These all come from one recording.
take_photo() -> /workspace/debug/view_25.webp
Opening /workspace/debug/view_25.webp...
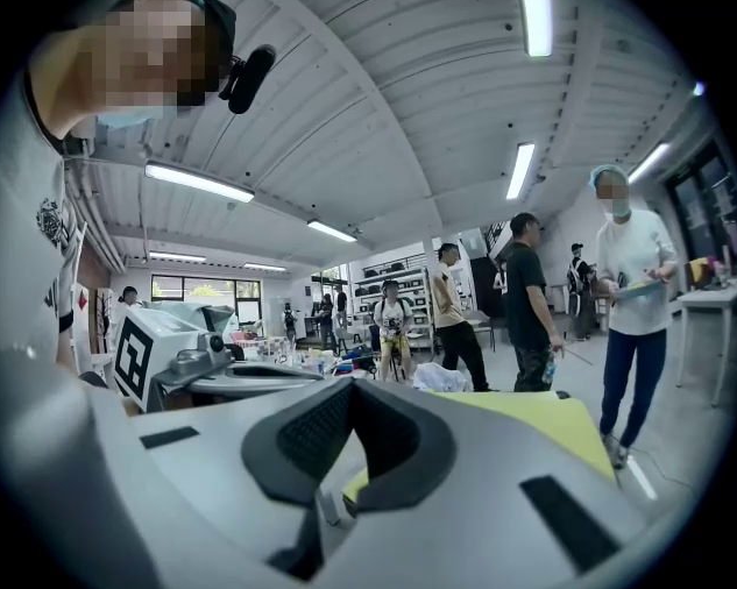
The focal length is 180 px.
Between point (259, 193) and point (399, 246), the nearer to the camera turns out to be point (259, 193).
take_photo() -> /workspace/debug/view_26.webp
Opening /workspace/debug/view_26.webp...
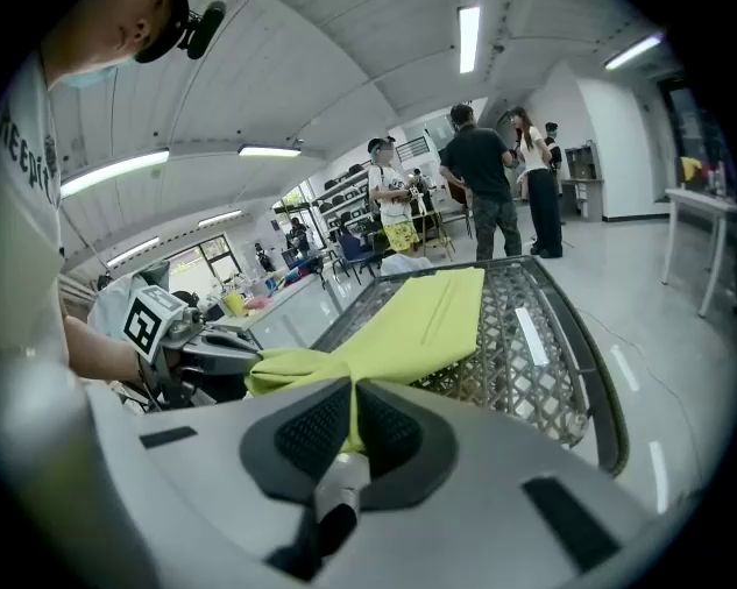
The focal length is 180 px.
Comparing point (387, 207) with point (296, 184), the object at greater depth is point (296, 184).
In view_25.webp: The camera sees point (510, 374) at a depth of 5.9 ft.
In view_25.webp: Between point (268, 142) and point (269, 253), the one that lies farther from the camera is point (269, 253).
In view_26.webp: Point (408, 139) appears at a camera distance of 19.7 ft.
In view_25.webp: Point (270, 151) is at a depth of 4.6 ft.
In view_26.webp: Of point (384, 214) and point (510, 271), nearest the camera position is point (510, 271).
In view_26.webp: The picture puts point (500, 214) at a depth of 3.9 ft.
